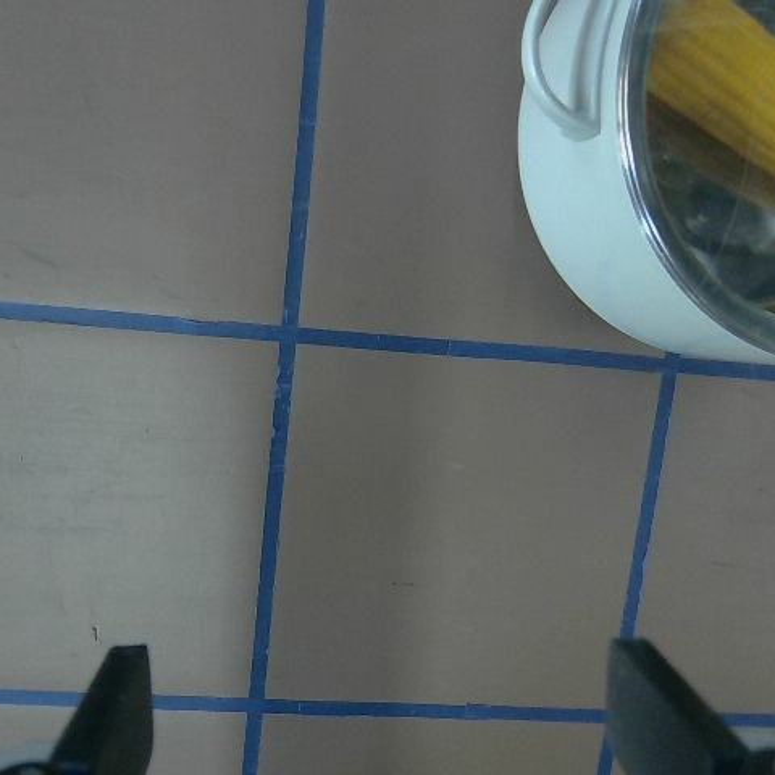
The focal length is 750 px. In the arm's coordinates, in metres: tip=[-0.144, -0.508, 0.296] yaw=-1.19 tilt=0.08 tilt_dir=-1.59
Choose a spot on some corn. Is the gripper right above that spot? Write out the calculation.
Corn: pixel (724, 73)
Spot straight below the gripper: (297, 418)
Error right in the image ≈ 0.200 m
Error up in the image ≈ 0.177 m
Image right, in the arm's axes = (cos(yaw), sin(yaw)) = (cos(-1.19), sin(-1.19)) = (0.372, -0.928)
Image up, in the arm's axes = (-sin(yaw), cos(yaw)) = (0.928, 0.372)
Move = error right × image right + error up × image up = 0.200 × (0.372, -0.928) + 0.177 × (0.928, 0.372) = (0.239, -0.120) m
Goal = tip + move = (-0.144, -0.508) + (0.239, -0.120) = (0.095, -0.628) m
Distance to move = √(0.239² + (-0.120)²) = 0.267 m
Lined up (within 0.02 m)? 0.267 ≥ 0.02, so no
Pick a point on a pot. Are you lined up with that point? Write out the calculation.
Pot: pixel (641, 218)
Spot straight below the gripper: (297, 418)
Error right in the image ≈ 0.141 m
Error up in the image ≈ 0.106 m
Image right, in the arm's axes = (cos(yaw), sin(yaw)) = (cos(-1.19), sin(-1.19)) = (0.372, -0.928)
Image up, in the arm's axes = (-sin(yaw), cos(yaw)) = (0.928, 0.372)
Move = error right × image right + error up × image up = 0.141 × (0.372, -0.928) + 0.106 × (0.928, 0.372) = (0.151, -0.091) m
Goal = tip + move = (-0.144, -0.508) + (0.151, -0.091) = (0.007, -0.599) m
Distance to move = √(0.151² + (-0.091)²) = 0.176 m
Lined up (within 0.02 m)? 0.176 ≥ 0.02, so no
